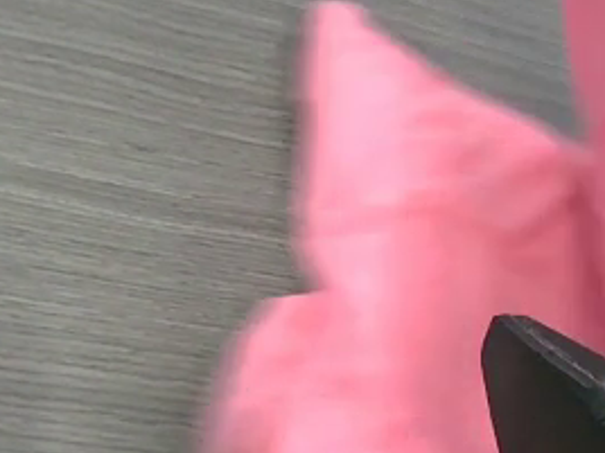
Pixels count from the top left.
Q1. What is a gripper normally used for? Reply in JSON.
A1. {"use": "grasping and holding objects"}

Q2. Which is nearer to us in this shot, the point at <233, 107> or the point at <127, 411>?
A2. The point at <127, 411>

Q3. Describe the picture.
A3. A blurry close-up shows soft pink fabric on a grey, streaked surface, with a dark gripper tip at the lower right.

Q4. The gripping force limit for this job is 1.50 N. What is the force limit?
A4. 1.50 N

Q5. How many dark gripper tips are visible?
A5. There is one dark gripper tip visible.

Q6. What's the as-the-crow-flies distance from the pink cloth at <472, 429> to the point at <409, 30>?
A6. 6.2 in

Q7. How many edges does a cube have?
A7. 12 edges

